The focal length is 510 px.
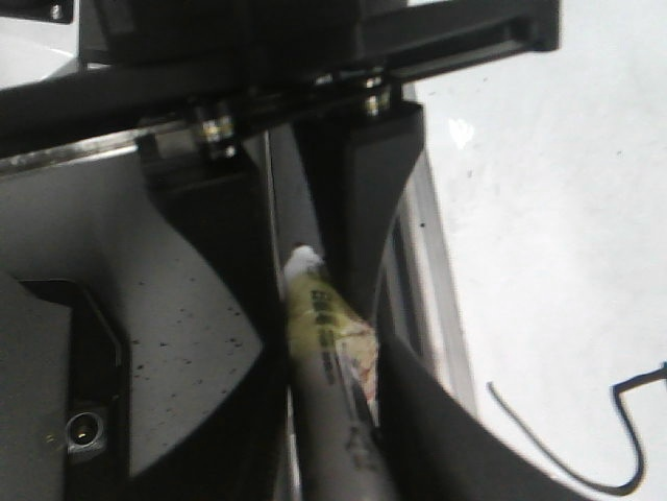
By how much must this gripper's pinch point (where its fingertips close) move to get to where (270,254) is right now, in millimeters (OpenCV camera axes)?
(-18, -28, 17)

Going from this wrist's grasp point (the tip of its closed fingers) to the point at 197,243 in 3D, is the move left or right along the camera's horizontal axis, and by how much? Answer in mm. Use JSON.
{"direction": "left", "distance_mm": 35}

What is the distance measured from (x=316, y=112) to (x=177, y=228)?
4.3 centimetres

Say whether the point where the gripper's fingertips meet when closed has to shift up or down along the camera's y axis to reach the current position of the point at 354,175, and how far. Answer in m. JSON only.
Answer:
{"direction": "up", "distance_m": 0.047}

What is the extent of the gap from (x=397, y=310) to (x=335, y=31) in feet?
0.726

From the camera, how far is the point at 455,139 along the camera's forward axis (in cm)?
31.6

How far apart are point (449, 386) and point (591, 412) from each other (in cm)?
6.8

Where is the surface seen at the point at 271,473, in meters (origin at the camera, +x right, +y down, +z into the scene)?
(-0.011, 0.039, 0.085)

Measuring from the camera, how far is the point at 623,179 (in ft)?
0.880

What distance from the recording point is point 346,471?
7.8cm

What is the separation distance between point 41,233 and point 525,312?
3.692ft

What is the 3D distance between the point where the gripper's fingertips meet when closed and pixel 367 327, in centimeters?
2.2

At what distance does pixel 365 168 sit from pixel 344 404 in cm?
5.9

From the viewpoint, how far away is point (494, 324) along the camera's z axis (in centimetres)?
27.7

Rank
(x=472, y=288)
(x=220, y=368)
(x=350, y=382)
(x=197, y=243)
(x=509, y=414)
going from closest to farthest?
(x=350, y=382)
(x=197, y=243)
(x=509, y=414)
(x=472, y=288)
(x=220, y=368)

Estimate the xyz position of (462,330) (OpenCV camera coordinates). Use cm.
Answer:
(6.9, 5.0, 28.3)

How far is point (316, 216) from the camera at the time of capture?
140 mm

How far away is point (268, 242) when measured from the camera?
0.433ft

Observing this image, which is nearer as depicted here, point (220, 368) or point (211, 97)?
point (211, 97)

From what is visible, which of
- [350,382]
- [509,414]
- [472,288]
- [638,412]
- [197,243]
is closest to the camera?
[350,382]

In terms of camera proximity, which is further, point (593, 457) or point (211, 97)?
point (593, 457)

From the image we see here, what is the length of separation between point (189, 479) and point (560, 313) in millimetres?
240

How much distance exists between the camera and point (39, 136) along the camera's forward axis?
10.0cm

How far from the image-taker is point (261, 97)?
0.372 feet

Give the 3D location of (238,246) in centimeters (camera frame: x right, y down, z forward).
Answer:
(-2.5, 0.2, 12.8)

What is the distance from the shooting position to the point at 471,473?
0.216 ft
